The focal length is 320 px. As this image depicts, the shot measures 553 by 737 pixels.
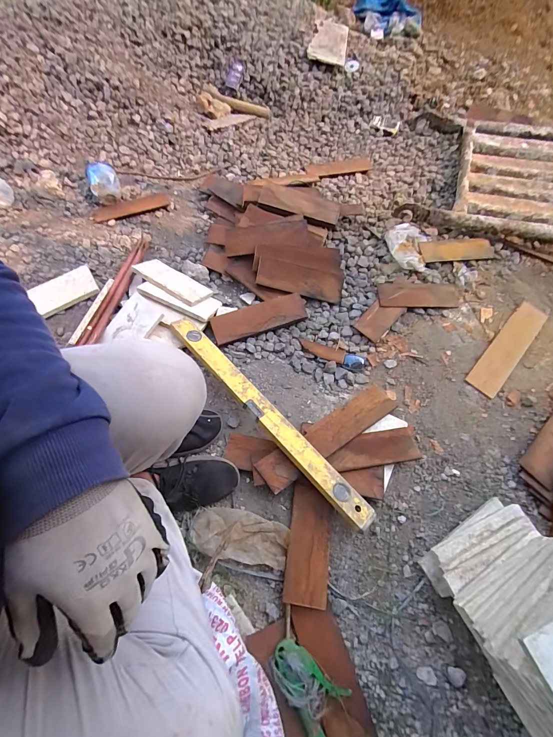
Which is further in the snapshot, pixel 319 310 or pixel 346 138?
pixel 346 138

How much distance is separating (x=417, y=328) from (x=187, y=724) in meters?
0.890

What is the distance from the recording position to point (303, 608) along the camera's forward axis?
1.900ft

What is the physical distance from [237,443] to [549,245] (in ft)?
3.808

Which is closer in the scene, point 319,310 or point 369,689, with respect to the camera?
point 369,689

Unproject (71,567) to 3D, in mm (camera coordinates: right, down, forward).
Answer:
(-133, 130, 208)

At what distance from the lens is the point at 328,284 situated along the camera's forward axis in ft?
2.945

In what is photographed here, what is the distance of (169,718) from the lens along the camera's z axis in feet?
0.891

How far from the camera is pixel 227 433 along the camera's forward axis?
73.5 centimetres

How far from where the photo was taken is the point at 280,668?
0.518 meters

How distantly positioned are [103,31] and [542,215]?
1.923 meters

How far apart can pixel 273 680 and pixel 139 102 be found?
5.848 feet

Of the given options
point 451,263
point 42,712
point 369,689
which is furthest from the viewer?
point 451,263

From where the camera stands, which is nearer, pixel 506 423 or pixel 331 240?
pixel 506 423

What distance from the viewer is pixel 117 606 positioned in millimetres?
235

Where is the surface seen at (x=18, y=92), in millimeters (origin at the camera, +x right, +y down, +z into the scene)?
(-941, -1009, 1169)

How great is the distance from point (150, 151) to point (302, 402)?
3.804 ft

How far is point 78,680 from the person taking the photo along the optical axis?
0.923 ft

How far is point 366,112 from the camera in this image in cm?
132.7

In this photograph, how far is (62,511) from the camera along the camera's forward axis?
0.209 metres

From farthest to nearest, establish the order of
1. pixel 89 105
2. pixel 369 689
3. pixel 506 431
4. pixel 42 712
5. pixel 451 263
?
pixel 89 105, pixel 451 263, pixel 506 431, pixel 369 689, pixel 42 712

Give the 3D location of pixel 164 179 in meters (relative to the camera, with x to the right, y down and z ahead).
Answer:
(-0.413, -0.700, 1.184)

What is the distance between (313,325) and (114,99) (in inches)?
48.86
